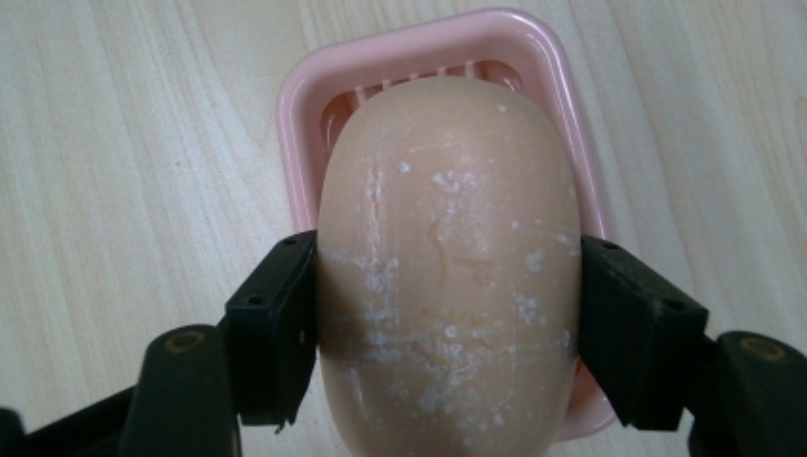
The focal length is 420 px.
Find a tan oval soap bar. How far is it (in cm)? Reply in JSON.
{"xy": [450, 238], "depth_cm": 7.3}
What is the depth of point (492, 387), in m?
0.072
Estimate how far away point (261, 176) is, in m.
0.151
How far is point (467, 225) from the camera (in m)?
0.073
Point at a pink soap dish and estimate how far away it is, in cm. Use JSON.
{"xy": [492, 44], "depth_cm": 11.8}
